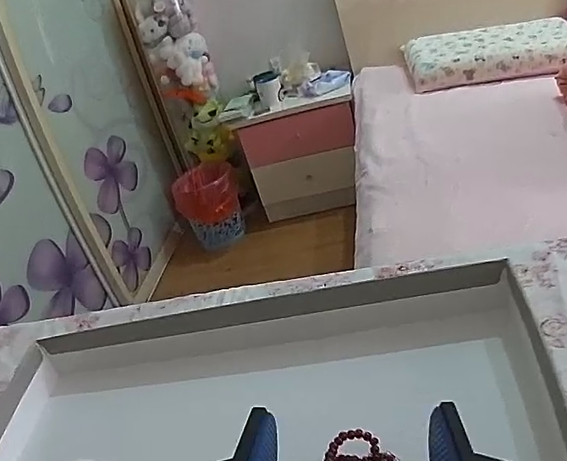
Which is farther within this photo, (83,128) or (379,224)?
(83,128)

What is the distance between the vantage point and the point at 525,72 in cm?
153.4

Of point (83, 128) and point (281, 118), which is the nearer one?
point (83, 128)

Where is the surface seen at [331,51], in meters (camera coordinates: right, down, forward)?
(0.184, -0.760, 2.112)

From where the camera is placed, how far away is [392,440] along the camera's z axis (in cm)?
22.9

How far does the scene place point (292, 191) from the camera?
2066mm

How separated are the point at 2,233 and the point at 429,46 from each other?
1.523 meters

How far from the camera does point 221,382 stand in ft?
0.992

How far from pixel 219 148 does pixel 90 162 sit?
577 millimetres

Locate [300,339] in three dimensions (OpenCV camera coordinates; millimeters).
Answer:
(10, 65, 307)

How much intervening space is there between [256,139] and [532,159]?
44.76 inches

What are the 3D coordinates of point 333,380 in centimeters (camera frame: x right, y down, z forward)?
(2.6, 8.2, 27.6)

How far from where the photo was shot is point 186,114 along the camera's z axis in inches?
84.01

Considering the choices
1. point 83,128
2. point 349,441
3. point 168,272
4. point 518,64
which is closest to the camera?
point 349,441

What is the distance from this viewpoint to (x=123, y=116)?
2.031m

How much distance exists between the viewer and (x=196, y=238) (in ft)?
6.988

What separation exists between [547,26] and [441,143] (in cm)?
87.9

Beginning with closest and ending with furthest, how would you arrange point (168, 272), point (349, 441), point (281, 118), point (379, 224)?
point (349, 441)
point (379, 224)
point (281, 118)
point (168, 272)

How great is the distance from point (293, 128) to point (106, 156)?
706mm

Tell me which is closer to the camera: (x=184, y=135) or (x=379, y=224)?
(x=379, y=224)

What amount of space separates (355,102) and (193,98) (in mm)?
684

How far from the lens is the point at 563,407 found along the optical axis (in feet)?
0.585

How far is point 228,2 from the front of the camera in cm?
206.7
